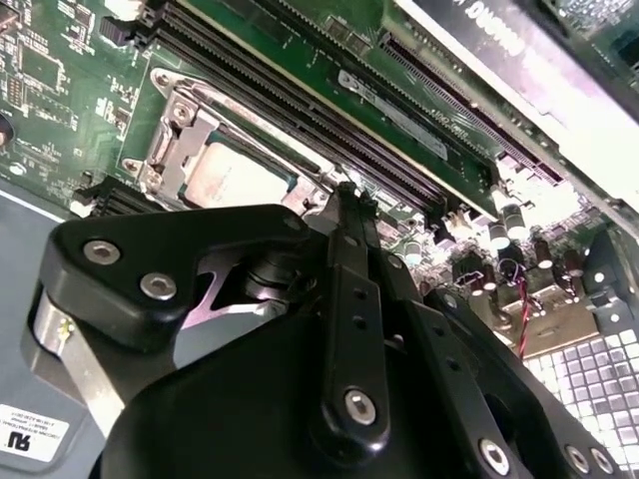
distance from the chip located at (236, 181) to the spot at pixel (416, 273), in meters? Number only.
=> 0.111
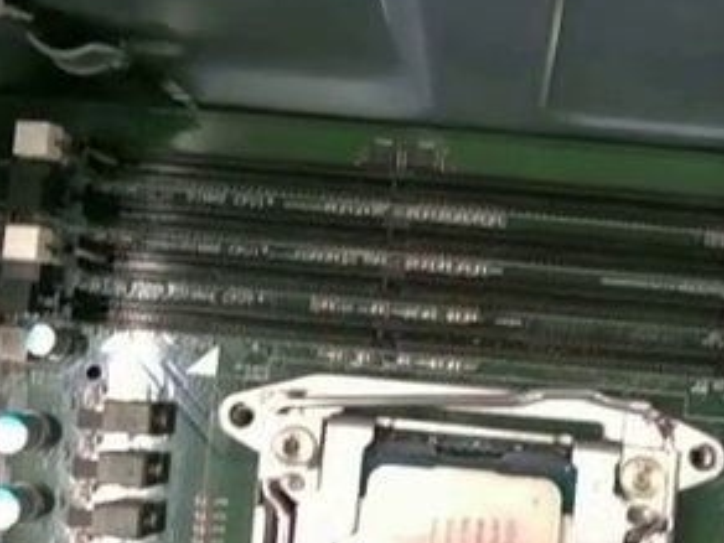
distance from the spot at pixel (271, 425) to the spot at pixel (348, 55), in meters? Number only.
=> 0.073
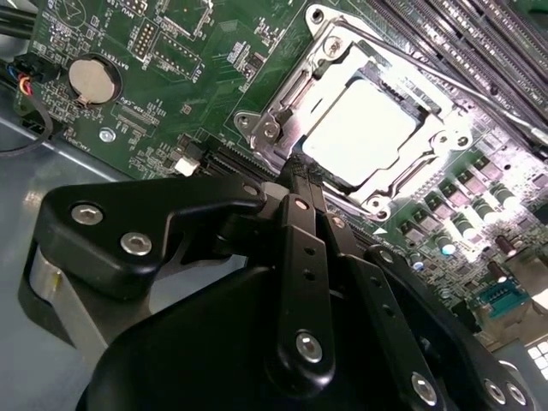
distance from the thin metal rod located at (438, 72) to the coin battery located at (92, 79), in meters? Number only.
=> 0.154
